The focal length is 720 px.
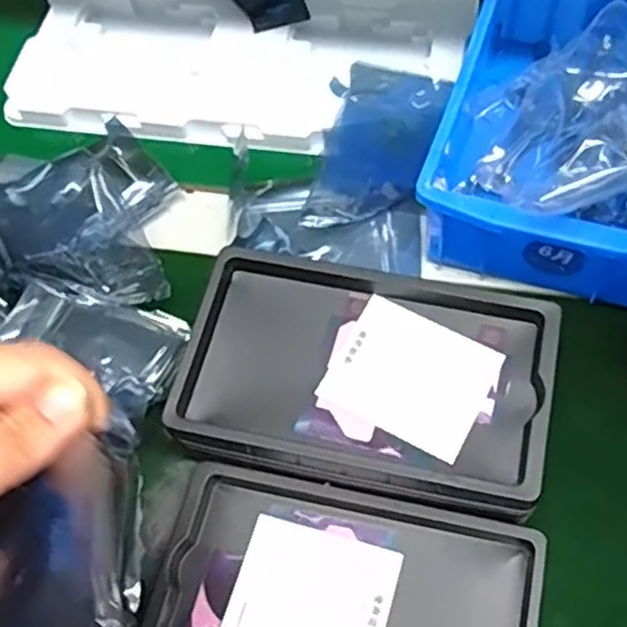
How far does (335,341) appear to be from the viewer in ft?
1.078

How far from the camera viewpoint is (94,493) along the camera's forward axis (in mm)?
322

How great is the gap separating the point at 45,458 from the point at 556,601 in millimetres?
217

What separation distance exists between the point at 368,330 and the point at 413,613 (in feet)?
0.408

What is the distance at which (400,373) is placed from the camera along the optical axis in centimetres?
32.2

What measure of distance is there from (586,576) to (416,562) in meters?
0.075

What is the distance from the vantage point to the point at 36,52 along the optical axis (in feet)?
1.569

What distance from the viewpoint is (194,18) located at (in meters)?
0.489

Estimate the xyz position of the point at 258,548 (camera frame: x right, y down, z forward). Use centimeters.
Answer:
(-2.4, 10.5, 32.1)

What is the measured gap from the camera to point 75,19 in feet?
1.610

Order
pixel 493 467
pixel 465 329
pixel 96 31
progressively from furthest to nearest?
1. pixel 96 31
2. pixel 465 329
3. pixel 493 467

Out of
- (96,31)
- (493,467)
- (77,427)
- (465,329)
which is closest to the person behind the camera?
(77,427)

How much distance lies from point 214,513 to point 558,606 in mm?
158

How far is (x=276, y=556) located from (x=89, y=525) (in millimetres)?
82

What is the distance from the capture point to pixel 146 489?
0.340 m

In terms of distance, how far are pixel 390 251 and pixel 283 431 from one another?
13.8 cm

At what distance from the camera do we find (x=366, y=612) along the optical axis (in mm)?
305

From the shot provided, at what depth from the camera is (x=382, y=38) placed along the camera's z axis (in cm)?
47.3

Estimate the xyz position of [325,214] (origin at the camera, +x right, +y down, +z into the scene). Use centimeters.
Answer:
(0.7, -5.4, 39.5)

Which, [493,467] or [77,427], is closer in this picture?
[77,427]

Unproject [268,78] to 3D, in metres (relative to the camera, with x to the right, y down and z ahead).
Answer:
(-0.028, -0.151, 0.472)

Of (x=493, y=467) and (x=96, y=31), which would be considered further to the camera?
(x=96, y=31)
